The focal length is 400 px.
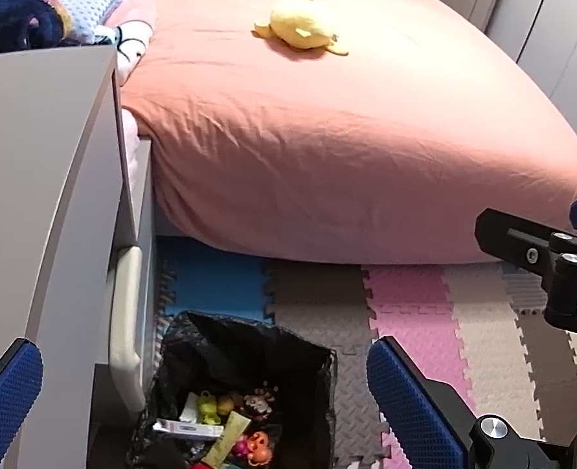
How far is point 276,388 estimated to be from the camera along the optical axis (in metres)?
0.85

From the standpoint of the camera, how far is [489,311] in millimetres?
1203

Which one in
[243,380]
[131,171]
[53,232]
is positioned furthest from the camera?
[243,380]

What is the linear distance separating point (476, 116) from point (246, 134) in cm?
69.1

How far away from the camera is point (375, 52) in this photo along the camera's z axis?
1136mm

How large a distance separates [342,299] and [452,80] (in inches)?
30.49

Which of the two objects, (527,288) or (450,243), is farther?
(527,288)

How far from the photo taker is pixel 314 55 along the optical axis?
1.02m

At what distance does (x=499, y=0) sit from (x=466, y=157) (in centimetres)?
206.3

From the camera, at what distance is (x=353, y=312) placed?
3.576 feet

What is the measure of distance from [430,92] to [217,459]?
1.08m

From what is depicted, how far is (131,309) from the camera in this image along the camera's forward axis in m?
0.51

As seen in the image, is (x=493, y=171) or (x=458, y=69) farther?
(x=458, y=69)

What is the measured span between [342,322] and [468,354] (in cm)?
41.7

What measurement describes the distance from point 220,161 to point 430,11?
1549mm

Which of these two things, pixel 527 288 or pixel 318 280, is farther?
pixel 527 288

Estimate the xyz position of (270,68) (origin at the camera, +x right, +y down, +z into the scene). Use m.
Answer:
(-0.032, -0.405, 0.924)

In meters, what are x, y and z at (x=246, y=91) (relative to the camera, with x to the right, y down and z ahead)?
(-0.083, -0.313, 0.834)

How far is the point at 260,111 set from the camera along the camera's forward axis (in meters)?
0.81

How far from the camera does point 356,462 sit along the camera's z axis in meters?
0.83

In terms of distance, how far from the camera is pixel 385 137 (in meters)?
0.88

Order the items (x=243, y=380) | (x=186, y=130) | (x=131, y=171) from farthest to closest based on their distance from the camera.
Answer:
1. (x=243, y=380)
2. (x=186, y=130)
3. (x=131, y=171)

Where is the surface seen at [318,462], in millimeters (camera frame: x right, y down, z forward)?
(71, 408, 644)
